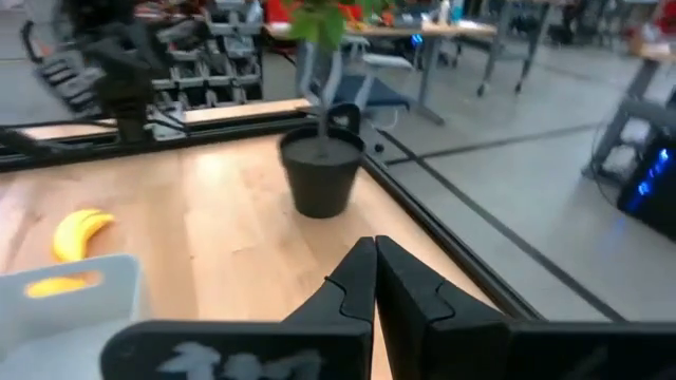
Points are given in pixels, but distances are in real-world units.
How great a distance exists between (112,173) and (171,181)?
0.103 m

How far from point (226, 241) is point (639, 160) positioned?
2.492 meters

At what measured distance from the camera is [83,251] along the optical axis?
41.0 centimetres

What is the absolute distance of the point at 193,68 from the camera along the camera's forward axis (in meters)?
2.027

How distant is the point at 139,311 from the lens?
30.1 centimetres

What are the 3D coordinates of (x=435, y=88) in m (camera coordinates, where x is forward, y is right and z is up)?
(3.634, 1.034, 1.094)

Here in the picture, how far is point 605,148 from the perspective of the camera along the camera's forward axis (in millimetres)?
2285

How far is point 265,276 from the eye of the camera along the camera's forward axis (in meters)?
0.410

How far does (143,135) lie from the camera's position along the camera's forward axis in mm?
615

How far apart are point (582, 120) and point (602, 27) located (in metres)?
2.447

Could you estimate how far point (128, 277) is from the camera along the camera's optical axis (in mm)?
315

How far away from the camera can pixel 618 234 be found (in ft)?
5.974

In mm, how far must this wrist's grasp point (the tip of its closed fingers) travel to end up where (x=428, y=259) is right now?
363

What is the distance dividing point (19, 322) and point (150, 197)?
24.2 centimetres

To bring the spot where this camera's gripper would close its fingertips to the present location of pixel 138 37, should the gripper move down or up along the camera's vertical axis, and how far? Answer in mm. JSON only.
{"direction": "up", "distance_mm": 197}

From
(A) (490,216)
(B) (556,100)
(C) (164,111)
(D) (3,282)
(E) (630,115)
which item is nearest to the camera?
(D) (3,282)

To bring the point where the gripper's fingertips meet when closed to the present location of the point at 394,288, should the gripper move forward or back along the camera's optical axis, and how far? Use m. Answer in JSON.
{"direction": "back", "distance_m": 0.032}

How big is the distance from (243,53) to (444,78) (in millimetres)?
2670

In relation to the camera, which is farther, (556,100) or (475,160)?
(556,100)

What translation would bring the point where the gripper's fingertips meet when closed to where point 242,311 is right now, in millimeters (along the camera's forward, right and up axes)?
(257, -115, -113)

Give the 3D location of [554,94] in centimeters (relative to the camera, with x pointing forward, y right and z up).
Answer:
(373.7, 238.0, 106.2)

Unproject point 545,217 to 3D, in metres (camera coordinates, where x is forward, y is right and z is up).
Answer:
(1.910, 1.166, -0.156)

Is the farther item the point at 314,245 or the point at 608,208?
the point at 608,208

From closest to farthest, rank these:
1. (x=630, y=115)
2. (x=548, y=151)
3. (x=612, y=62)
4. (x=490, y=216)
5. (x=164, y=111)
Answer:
(x=164, y=111) < (x=490, y=216) < (x=630, y=115) < (x=548, y=151) < (x=612, y=62)

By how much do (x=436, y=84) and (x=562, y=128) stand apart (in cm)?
132.8

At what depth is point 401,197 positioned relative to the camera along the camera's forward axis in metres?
0.536

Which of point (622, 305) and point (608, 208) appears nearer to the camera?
point (622, 305)
